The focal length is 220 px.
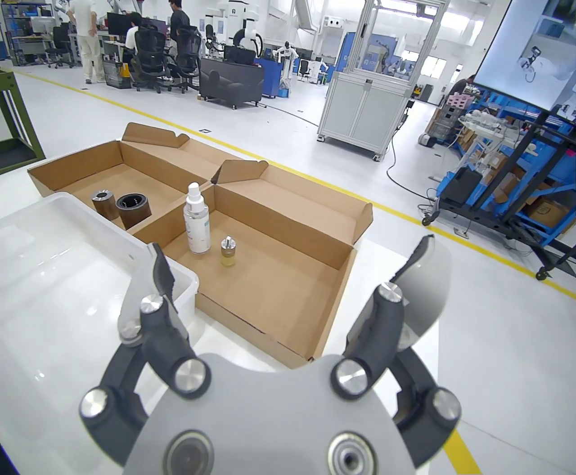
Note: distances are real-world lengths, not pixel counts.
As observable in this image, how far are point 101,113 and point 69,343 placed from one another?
3.032 metres

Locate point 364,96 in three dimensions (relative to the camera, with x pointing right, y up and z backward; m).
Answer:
(0.870, 1.396, -2.189)

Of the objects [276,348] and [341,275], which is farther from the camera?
[341,275]

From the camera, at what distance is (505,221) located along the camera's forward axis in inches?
65.52

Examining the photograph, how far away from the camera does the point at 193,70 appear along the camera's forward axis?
348.5cm

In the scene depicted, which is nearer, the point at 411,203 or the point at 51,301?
the point at 51,301

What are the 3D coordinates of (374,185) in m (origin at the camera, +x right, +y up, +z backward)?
(0.885, 0.425, -2.021)

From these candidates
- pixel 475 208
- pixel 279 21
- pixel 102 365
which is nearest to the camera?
pixel 102 365

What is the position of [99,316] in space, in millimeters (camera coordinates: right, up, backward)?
(-259, -123, -295)

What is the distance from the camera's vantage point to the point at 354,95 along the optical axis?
7.276 feet

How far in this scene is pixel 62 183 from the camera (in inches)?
18.41

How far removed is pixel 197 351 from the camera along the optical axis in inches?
11.11

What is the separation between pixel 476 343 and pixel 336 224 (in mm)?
1120

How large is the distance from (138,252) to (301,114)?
375.5cm

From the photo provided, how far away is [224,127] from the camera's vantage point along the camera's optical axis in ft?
8.226

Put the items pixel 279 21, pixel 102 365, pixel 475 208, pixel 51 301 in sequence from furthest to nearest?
pixel 279 21 → pixel 475 208 → pixel 51 301 → pixel 102 365

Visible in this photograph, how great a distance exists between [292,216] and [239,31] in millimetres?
3543

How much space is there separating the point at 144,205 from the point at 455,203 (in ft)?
7.041

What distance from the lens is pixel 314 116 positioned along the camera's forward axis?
351.8 cm

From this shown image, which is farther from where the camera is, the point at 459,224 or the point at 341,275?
the point at 459,224

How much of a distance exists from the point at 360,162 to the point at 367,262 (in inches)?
86.70

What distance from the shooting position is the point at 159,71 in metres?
3.174

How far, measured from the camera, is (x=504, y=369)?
88.4 cm
